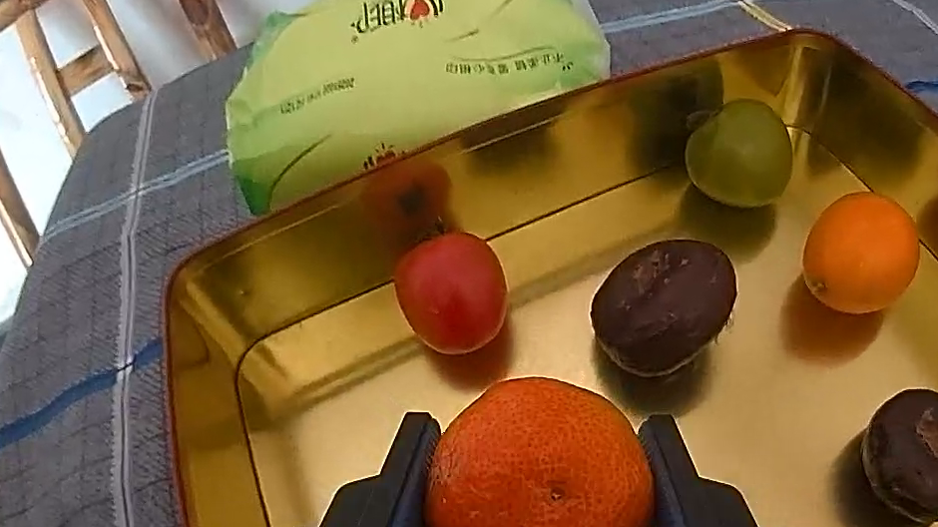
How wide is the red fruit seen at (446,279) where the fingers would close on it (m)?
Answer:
About 0.030 m
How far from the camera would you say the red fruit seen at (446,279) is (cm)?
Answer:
About 16.6 cm
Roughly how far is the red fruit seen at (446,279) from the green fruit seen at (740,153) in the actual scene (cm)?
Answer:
About 10.1 cm
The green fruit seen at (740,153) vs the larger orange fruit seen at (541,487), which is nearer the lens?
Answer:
The larger orange fruit
